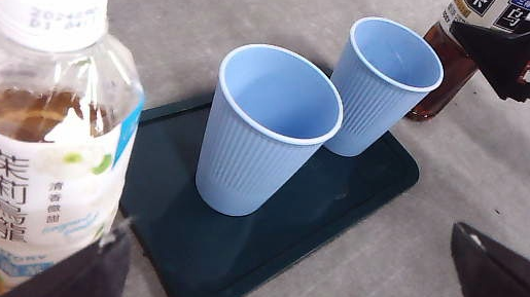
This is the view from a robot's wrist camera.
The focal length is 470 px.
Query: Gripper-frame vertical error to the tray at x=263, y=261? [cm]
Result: I'd say 13.5 centimeters down.
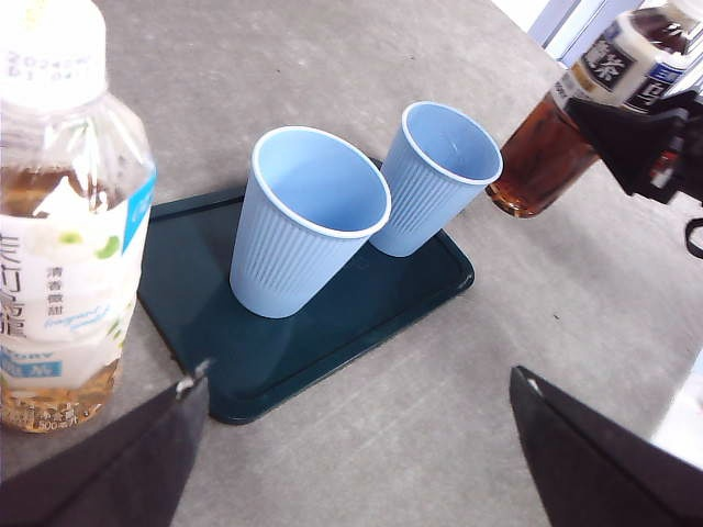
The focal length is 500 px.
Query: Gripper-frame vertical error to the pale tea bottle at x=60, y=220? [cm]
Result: I'd say 3.3 centimeters up.
